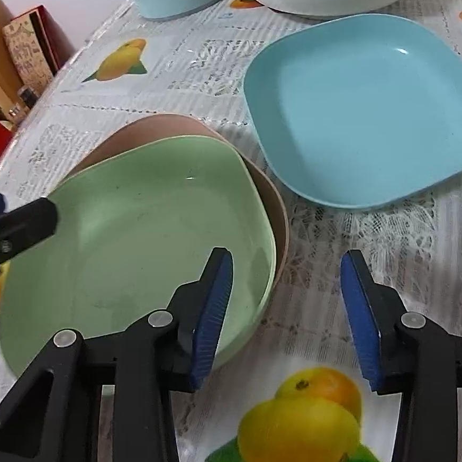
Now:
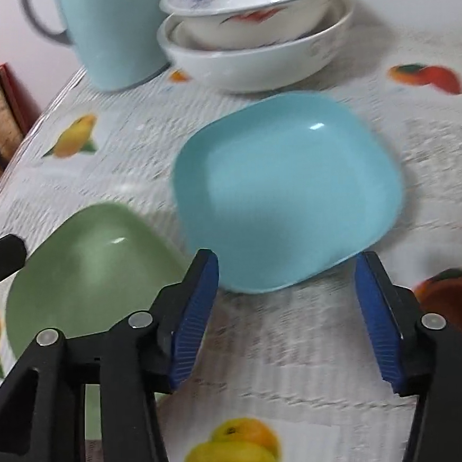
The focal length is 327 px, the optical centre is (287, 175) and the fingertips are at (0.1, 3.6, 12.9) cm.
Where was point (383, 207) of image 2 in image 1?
out of view
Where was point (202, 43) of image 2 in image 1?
out of view
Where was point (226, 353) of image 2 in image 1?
[301, 287]
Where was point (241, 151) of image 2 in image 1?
[317, 68]
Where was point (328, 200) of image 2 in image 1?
[417, 122]
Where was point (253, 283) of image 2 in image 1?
[340, 199]
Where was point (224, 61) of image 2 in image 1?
out of view
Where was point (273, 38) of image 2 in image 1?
out of view
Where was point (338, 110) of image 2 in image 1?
[424, 34]
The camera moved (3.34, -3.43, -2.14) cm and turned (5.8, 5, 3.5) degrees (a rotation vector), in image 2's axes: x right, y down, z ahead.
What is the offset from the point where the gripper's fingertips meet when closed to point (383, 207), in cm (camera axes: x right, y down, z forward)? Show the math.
In image 1: out of view, so can't triangulate
Depth ≈ 19.8 cm
Right of the camera ≈ 6.0 cm
Down from the camera ≈ 2.0 cm
Offset = (right, down, depth) - fingertips = (6.0, 2.0, 19.8) - (0.1, 3.6, 12.9) = (5.9, -1.6, 6.9) cm
Would the fingertips close on that exact spot? no
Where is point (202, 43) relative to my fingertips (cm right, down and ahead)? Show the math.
In image 1: out of view, so can't triangulate
Depth ≈ 27.9 cm
Right of the camera ≈ -7.9 cm
Down from the camera ≈ -12.3 cm
Offset = (right, down, depth) - fingertips = (-7.9, -12.3, 27.9) - (0.1, 3.6, 12.9) = (-8.0, -15.9, 15.0) cm
Would the fingertips close on that exact spot? no
